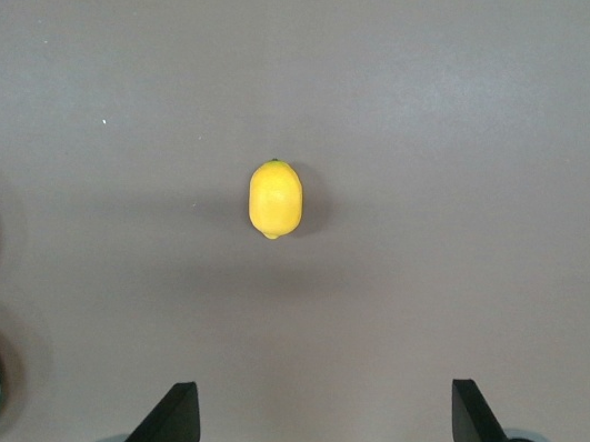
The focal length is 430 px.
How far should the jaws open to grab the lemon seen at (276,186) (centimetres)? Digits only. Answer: 5.9
